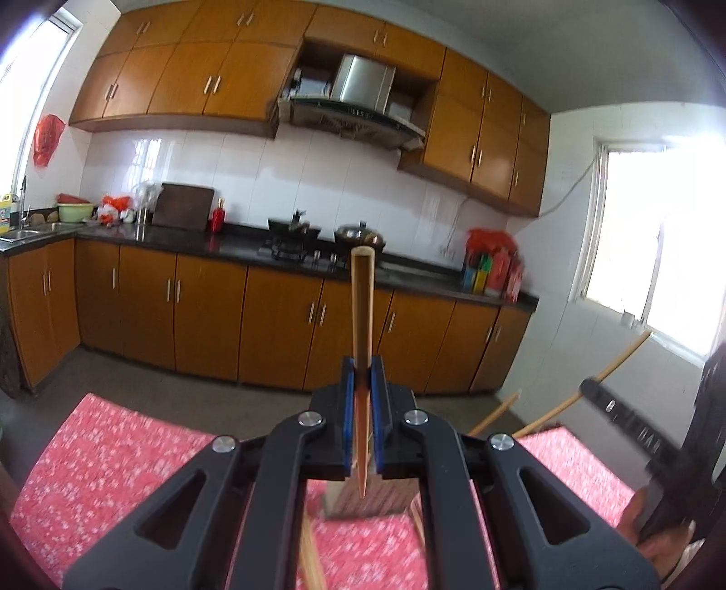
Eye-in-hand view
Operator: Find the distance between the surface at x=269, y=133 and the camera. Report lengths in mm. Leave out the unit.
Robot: 1485
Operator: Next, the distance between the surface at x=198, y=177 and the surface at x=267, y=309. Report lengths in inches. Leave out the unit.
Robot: 43.2
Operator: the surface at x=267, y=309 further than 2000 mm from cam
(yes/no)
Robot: no
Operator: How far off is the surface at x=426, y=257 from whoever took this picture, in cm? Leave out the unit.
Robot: 212.9
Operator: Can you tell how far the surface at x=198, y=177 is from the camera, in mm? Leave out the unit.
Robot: 1539
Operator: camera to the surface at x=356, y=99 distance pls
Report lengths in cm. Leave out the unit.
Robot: 137.8
